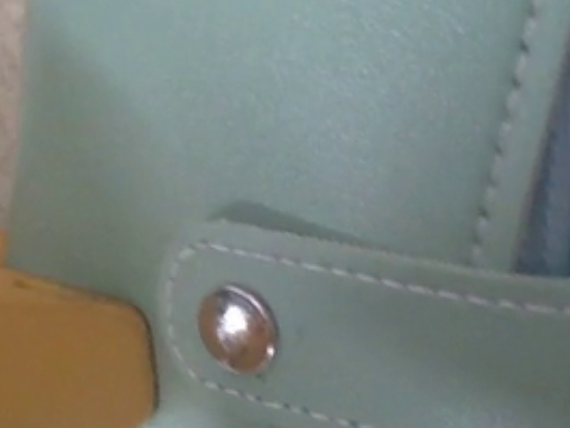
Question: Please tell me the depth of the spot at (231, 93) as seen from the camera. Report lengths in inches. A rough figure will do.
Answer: 3 inches.

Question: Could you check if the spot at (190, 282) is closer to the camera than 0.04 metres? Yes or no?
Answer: No.

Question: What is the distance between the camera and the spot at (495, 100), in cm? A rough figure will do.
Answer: 7 centimetres.

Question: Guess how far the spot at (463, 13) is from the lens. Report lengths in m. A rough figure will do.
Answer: 0.07 metres.

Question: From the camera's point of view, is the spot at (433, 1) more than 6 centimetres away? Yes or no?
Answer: Yes.

